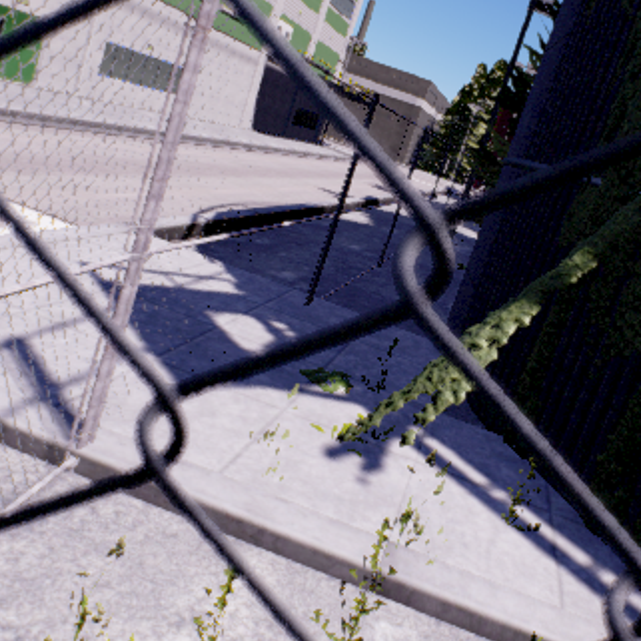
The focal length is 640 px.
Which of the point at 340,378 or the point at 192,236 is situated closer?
the point at 340,378

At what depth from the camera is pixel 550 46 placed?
846 cm

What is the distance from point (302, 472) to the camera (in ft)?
16.4

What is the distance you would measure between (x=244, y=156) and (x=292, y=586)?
2544cm

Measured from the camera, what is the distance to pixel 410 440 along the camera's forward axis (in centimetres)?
474

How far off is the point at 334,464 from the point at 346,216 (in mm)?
17250

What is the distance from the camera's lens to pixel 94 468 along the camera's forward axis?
15.0 ft

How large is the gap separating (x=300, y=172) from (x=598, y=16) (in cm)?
2299

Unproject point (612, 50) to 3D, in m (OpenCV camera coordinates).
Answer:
(3.08, -2.86, 6.08)

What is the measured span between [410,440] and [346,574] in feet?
3.28

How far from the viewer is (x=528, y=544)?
4.84 meters

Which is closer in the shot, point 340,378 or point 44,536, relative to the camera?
point 44,536

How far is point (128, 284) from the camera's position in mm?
4239

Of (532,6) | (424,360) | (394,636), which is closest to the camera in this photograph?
(394,636)

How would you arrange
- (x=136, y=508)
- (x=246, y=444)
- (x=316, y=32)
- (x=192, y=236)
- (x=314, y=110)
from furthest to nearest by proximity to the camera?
1. (x=314, y=110)
2. (x=316, y=32)
3. (x=192, y=236)
4. (x=246, y=444)
5. (x=136, y=508)

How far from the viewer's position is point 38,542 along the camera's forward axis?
3982mm

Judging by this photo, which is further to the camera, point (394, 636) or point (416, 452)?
point (416, 452)

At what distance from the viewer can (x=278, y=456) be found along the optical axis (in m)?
5.14

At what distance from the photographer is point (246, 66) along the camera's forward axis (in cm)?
4049

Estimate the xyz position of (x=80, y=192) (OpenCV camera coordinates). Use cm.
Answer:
(-423, -240, 1256)

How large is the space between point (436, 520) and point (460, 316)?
15.1 ft

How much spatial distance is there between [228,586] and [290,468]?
2056 mm

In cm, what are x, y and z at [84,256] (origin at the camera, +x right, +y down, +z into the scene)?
(-272, -82, 831)
